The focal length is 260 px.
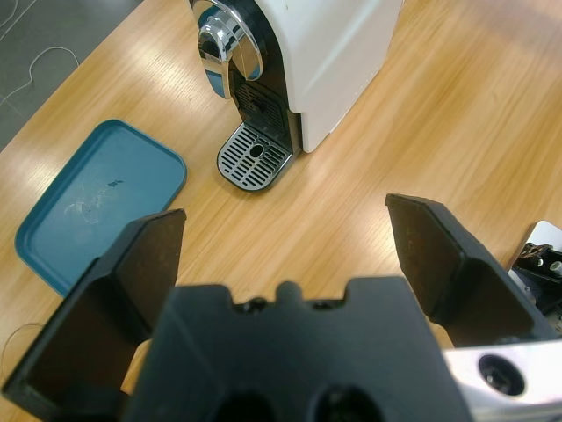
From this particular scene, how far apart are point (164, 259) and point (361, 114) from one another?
34.5 centimetres

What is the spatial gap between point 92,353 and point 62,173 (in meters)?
0.426

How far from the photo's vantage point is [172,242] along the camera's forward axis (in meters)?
0.108

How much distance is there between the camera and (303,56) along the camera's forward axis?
19.9 centimetres

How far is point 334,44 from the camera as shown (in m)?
0.223

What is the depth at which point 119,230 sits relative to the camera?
35.6cm

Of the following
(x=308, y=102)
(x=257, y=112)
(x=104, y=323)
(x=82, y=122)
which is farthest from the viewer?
(x=82, y=122)

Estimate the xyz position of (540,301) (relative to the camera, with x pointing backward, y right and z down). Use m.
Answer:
(-0.276, 0.275, 0.080)

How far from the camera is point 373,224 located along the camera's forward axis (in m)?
0.329

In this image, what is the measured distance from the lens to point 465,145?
338mm

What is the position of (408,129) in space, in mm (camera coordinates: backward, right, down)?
(-351, 164, -132)

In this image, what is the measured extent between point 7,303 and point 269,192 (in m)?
0.397

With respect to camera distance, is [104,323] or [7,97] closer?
[104,323]

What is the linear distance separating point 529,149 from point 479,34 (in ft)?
0.622

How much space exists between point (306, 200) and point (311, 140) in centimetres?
7.6

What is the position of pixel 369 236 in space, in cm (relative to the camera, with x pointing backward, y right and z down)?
(-32.6, 10.3, 1.0)

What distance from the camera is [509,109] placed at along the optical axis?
13.51 inches

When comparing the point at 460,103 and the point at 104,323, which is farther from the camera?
the point at 460,103

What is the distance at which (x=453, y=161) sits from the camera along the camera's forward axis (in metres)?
0.336

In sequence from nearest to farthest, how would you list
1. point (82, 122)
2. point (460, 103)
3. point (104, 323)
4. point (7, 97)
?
point (104, 323) → point (460, 103) → point (82, 122) → point (7, 97)

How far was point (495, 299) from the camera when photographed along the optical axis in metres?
0.068

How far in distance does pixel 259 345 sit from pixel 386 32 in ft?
1.236

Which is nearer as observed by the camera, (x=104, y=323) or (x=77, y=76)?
(x=104, y=323)
